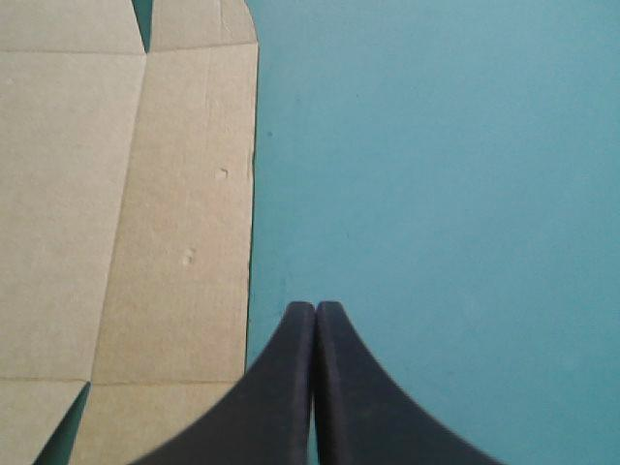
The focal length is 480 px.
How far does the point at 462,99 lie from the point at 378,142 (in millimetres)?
76

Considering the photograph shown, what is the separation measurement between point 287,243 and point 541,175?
185mm

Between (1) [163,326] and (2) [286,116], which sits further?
(2) [286,116]

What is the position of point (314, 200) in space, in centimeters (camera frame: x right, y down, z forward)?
(0.4, -0.7, 35.0)

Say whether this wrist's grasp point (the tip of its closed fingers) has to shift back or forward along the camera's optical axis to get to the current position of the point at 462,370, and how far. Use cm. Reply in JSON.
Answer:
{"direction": "forward", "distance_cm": 16.6}

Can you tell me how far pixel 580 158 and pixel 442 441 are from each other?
334 millimetres

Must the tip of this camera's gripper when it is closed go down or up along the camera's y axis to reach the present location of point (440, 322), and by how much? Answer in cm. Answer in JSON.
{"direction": "down", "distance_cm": 3.8}

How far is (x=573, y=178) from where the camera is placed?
1.102 feet

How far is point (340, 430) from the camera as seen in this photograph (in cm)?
6.8

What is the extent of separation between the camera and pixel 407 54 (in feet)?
1.313

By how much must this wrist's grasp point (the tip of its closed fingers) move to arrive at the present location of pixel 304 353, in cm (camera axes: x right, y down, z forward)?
(-0.2, -0.5, -3.0)

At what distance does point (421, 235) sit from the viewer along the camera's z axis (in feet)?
1.079

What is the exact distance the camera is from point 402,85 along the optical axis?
387 millimetres

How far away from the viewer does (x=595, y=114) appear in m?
0.357

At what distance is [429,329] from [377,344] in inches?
1.34

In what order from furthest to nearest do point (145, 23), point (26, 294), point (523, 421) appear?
point (145, 23)
point (26, 294)
point (523, 421)

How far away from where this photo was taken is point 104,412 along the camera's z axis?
0.976ft

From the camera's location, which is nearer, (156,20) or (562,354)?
(562,354)

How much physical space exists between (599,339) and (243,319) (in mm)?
218

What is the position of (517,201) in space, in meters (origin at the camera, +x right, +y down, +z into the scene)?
(0.144, -0.006, 0.333)

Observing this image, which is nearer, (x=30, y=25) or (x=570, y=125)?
(x=570, y=125)

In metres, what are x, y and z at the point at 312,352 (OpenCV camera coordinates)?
(0.001, 0.028, 0.096)

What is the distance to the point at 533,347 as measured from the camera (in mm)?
290

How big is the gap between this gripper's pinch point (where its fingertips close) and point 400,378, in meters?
0.189

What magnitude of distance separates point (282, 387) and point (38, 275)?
324 millimetres

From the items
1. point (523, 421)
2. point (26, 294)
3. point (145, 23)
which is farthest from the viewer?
point (145, 23)

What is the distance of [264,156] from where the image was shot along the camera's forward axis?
37.1cm
